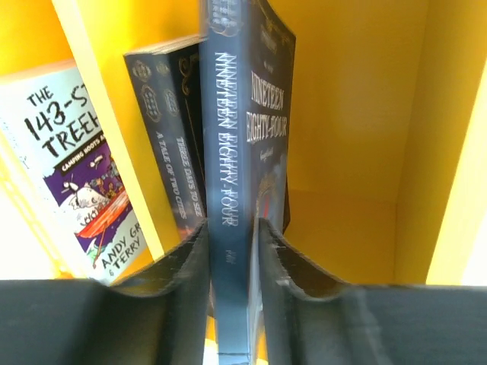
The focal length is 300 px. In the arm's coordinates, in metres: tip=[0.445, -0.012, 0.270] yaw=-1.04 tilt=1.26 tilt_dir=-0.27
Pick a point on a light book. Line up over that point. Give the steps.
Light book: at (68, 175)
Spot straight below the gripper: (236, 225)
Offset right in the image ≈ 0.034 m (measured parallel to the ground, though from here the point appears left of the landing spot)
Offset up in the image ≈ 0.012 m
Image right, in the arm's axes = (cos(yaw), sin(yaw)) = (cos(-1.04), sin(-1.04)) = (0.506, -0.862)
Image up, in the arm's axes = (-sin(yaw), cos(yaw)) = (0.862, 0.506)
Move = offset right × image right + offset up × image up = 0.034 × (0.506, -0.862) + 0.012 × (0.862, 0.506) = (0.028, -0.023) m
Target = tip + move = (0.445, -0.012) + (0.028, -0.023) = (0.473, -0.035) m
Distance to move = √(0.028² + (-0.023)²) = 0.036 m
Lined up to begin with (within 0.02 m)? 0.036 ≥ 0.02, so no
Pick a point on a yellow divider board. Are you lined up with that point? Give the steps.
Yellow divider board: at (106, 99)
Spot straight below the gripper: (236, 225)
Offset right in the image ≈ -0.022 m
Offset up in the image ≈ 0.062 m
Image right, in the arm's axes = (cos(yaw), sin(yaw)) = (cos(-1.04), sin(-1.04)) = (0.506, -0.862)
Image up, in the arm's axes = (-sin(yaw), cos(yaw)) = (0.862, 0.506)
Move = offset right × image right + offset up × image up = -0.022 × (0.506, -0.862) + 0.062 × (0.862, 0.506) = (0.042, 0.050) m
Target = tip + move = (0.445, -0.012) + (0.042, 0.050) = (0.487, 0.038) m
Distance to move = √(0.042² + 0.050²) = 0.065 m
Lined up (within 0.02 m)? 0.065 ≥ 0.02, so no
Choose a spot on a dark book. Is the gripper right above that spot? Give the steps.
Dark book: at (233, 129)
Spot straight below the gripper: (236, 225)
Offset right in the image ≈ -0.036 m
Offset up in the image ≈ 0.045 m
Image right, in the arm's axes = (cos(yaw), sin(yaw)) = (cos(-1.04), sin(-1.04)) = (0.506, -0.862)
Image up, in the arm's axes = (-sin(yaw), cos(yaw)) = (0.862, 0.506)
Move = offset right × image right + offset up × image up = -0.036 × (0.506, -0.862) + 0.045 × (0.862, 0.506) = (0.021, 0.054) m
Target = tip + move = (0.445, -0.012) + (0.021, 0.054) = (0.466, 0.042) m
Distance to move = √(0.021² + 0.054²) = 0.058 m
Lined up (within 0.02 m)? 0.058 ≥ 0.02, so no
